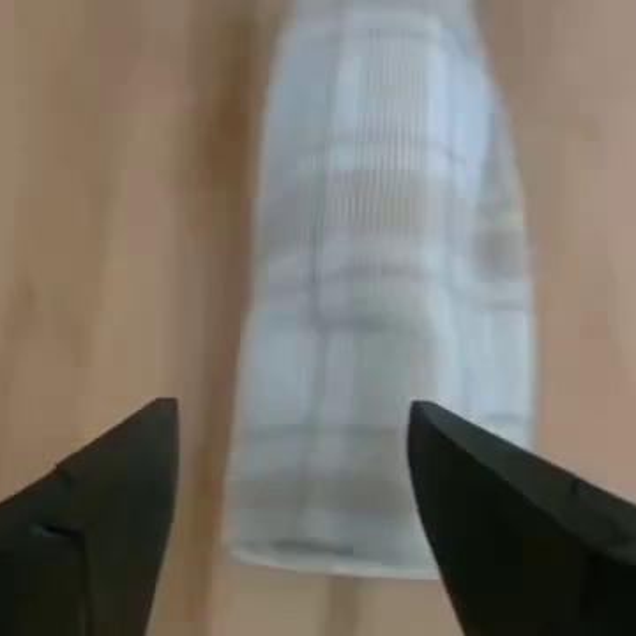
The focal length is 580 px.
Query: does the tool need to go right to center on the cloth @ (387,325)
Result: Yes
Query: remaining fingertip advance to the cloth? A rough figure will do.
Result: For the fingertips to be even with the cloth, the arm must advance 5 centimeters.
